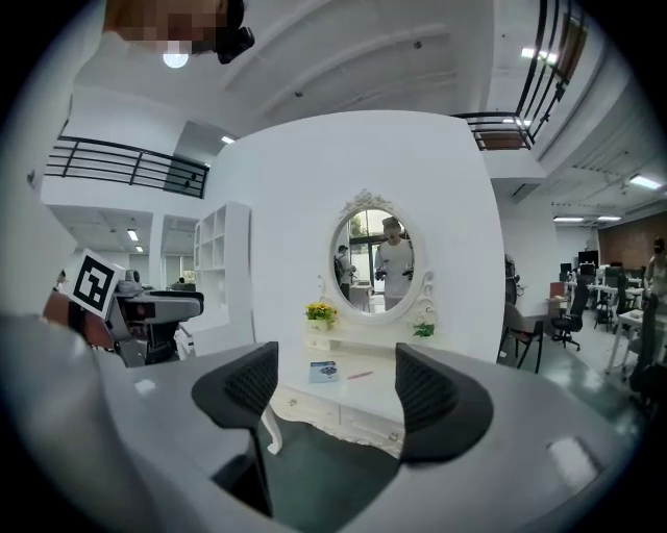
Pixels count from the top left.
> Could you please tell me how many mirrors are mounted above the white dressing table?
There is one mirror above the dressing table.
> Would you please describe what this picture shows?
A wide-angle view past two black gripper fingers shows a white dressing table with an ornate mirror, a pot of yellow flowers and a small blue item on top, in a bright office with desks, chairs and railings above.
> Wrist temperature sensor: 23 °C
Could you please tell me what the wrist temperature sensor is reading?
23 °C
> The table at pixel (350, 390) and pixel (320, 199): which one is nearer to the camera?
The table at pixel (350, 390)
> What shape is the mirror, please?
An upright oval.
